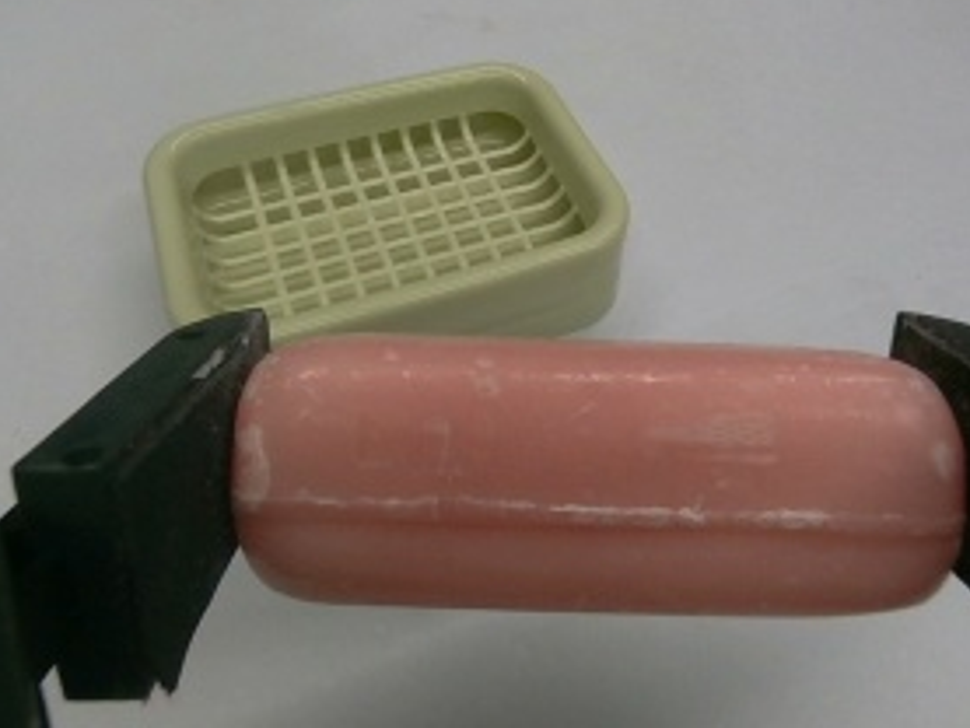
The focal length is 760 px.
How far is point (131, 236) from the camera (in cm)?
23.3
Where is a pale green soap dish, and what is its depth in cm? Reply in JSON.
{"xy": [390, 208], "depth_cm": 22.6}
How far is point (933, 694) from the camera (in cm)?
16.8
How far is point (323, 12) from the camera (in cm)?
30.8
